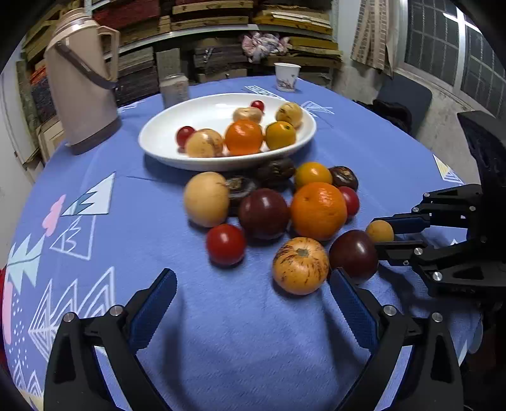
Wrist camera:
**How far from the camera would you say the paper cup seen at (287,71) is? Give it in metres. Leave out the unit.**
0.419

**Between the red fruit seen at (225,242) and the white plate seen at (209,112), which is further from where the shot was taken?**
white plate

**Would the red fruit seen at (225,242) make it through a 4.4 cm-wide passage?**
Yes.

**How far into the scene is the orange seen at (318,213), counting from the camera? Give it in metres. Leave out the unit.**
0.134

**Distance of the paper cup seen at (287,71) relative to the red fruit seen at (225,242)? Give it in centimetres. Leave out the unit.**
51.1

